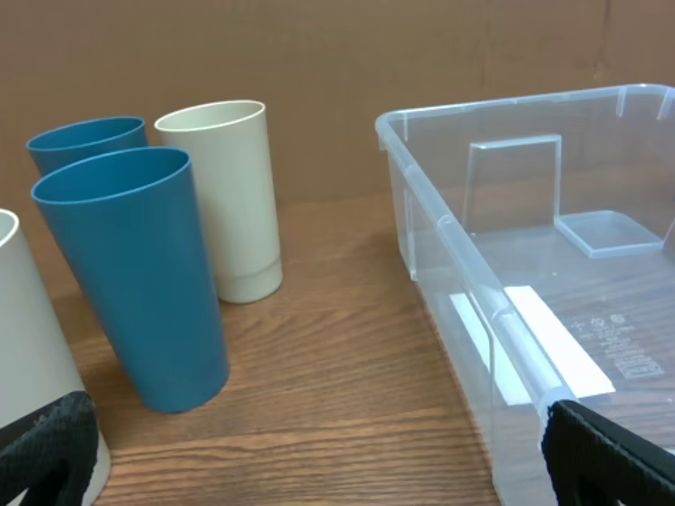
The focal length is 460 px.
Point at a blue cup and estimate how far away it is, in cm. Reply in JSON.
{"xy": [116, 201], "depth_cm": 23.1}
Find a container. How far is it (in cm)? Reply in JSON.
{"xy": [596, 288], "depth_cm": 38.2}
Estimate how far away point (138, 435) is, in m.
0.307
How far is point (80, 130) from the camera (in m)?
0.390
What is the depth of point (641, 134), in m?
0.427
